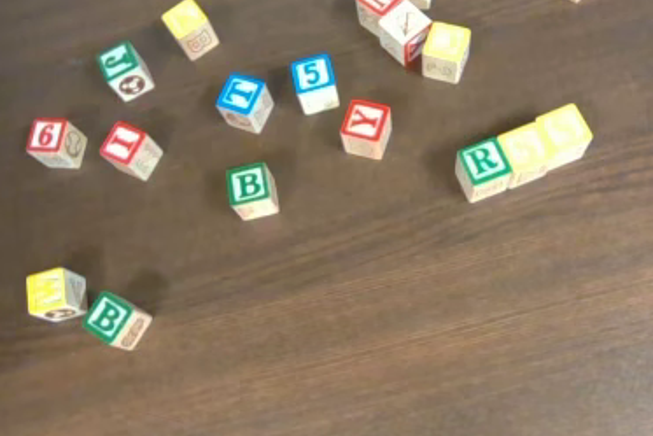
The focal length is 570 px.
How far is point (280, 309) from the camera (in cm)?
42.3
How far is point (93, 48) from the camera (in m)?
0.509
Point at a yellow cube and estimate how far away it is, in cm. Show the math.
Location: (568, 137)
Opposite edges: (556, 110), (573, 160)
Apparent size = sqrt((573 - 556)**2 + (160 - 110)**2) = 53 px
True size ~ 3.7 cm
Depth = focal length * true size / apparent size = 570 * 3.7 / 53 = 39.8 cm
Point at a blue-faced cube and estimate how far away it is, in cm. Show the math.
Location: (314, 76)
Opposite edges: (309, 59), (322, 111)
Apparent size = sqrt((322 - 309)**2 + (111 - 59)**2) = 54 px
True size ~ 4.0 cm
Depth = focal length * true size / apparent size = 570 * 4.0 / 54 = 42.2 cm
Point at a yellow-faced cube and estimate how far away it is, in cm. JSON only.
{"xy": [58, 286], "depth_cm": 41.6}
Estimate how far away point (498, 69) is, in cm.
45.1
